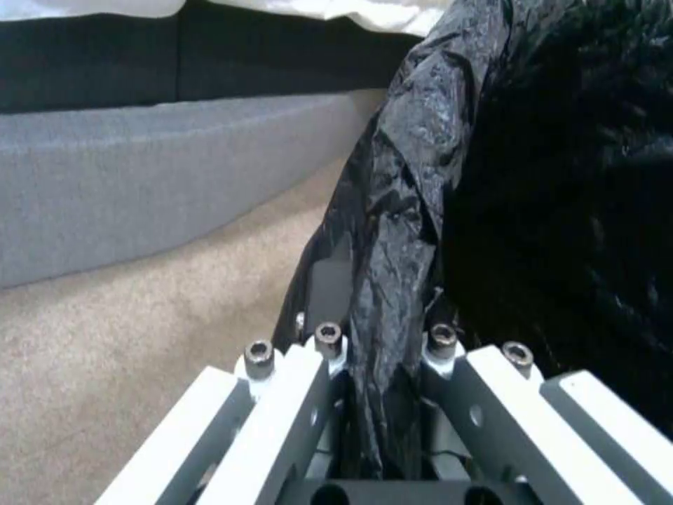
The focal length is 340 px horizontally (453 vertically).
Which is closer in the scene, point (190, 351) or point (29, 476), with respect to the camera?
point (29, 476)

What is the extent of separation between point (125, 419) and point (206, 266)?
0.208 m

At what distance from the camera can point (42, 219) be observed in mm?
373

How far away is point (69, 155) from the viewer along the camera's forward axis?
0.351m

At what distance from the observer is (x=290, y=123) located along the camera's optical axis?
0.583 meters

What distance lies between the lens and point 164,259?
1.724 feet

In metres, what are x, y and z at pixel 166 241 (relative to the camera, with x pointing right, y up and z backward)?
(-0.261, 0.014, -0.514)

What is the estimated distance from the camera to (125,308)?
1.520 ft

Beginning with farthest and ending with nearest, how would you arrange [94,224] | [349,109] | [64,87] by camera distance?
[349,109]
[94,224]
[64,87]

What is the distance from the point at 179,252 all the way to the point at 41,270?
173 millimetres

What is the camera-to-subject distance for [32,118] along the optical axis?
33.0 centimetres

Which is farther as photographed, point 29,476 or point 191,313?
point 191,313

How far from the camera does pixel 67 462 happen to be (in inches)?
13.84

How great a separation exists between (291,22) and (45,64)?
276mm

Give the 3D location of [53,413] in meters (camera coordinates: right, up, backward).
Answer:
(-0.314, -0.132, -0.370)

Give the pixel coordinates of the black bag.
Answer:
(392, 280)

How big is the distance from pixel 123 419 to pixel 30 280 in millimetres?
175

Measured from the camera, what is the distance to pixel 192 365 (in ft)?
1.501
